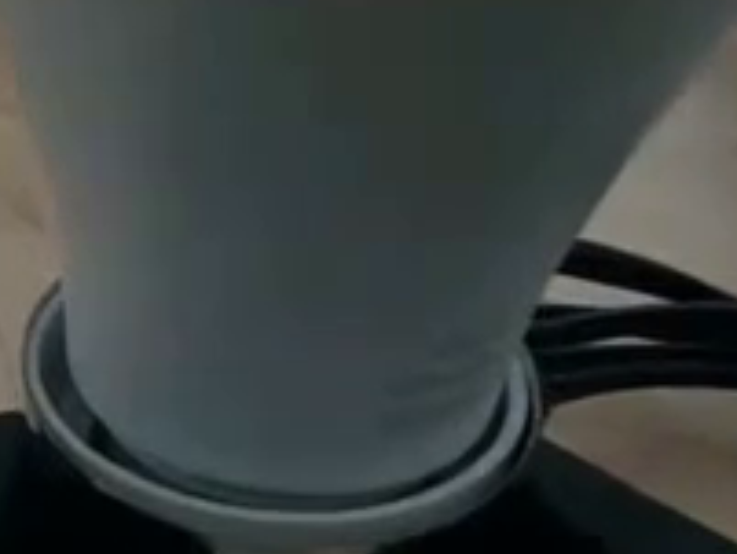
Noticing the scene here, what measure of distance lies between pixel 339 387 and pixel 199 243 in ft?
0.046

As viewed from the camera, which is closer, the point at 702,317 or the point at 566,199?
the point at 566,199

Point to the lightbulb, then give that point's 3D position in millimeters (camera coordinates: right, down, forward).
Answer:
[350, 148], at (-1, -7, 62)

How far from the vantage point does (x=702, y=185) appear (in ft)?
1.137

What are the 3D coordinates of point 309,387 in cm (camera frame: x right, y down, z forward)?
(-0.4, 0.7, 7.5)

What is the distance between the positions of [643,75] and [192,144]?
23 millimetres

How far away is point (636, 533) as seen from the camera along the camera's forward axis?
0.086 metres

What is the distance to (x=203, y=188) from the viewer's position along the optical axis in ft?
0.212

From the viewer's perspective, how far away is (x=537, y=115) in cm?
6.3

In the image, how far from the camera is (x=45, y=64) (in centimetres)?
6.4

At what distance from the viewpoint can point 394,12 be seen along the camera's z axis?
5.7 centimetres

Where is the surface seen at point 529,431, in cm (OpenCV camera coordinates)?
(1.1, 1.1, 9.2)

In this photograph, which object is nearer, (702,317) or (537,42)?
(537,42)

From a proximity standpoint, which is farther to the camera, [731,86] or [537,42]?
[731,86]

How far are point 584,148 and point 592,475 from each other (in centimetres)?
3.8

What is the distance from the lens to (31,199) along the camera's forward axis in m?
0.279

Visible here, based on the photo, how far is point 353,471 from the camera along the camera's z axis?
8.1 cm

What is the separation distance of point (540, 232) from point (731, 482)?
6.63 inches
